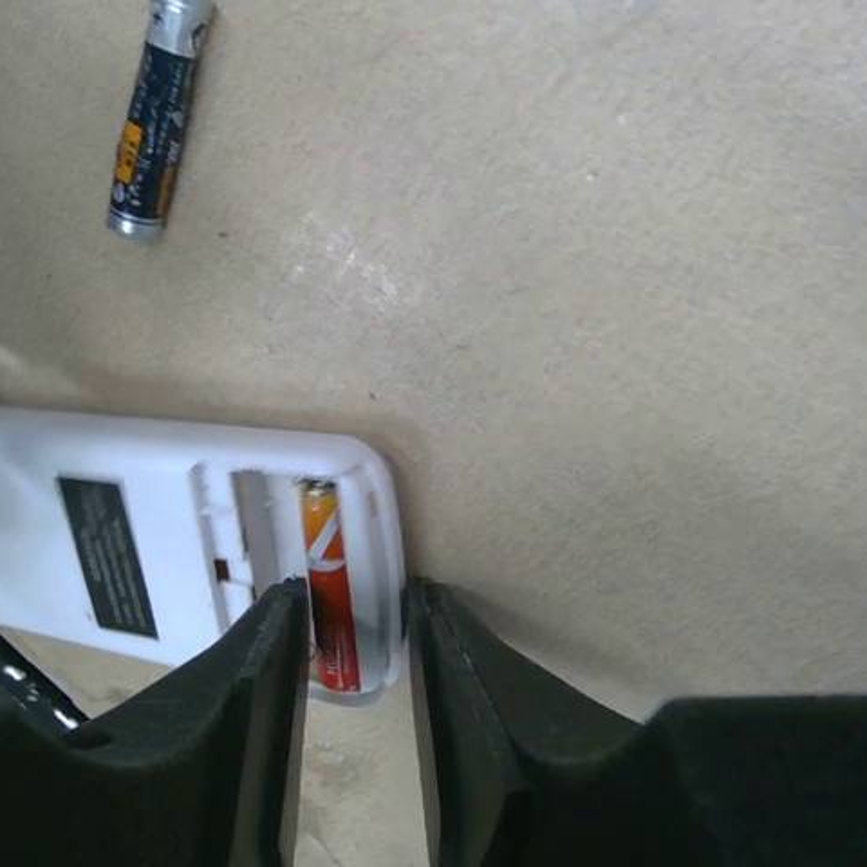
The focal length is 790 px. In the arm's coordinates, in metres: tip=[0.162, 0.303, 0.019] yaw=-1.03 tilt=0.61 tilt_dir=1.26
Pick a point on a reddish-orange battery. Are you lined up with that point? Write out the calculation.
Reddish-orange battery: pixel (326, 587)
Where the gripper would land if lowered vertically: (360, 583)
Offset right in the image ~ -0.003 m
Offset up in the image ~ 0.002 m
Image right, in the arm's axes = (cos(yaw), sin(yaw)) = (cos(-1.03), sin(-1.03)) = (0.515, -0.857)
Image up, in the arm's axes = (-sin(yaw), cos(yaw)) = (0.857, 0.515)
Move = offset right * image right + offset up * image up = -0.003 * (0.515, -0.857) + 0.002 * (0.857, 0.515) = (0.000, 0.004) m
New position = tip + move = (0.162, 0.303) + (0.000, 0.004) = (0.162, 0.307) m
Distance to move = sqrt(0.000**2 + 0.004**2) = 0.004 m
Lined up (within 0.02 m)? 0.004 < 0.02, so yes
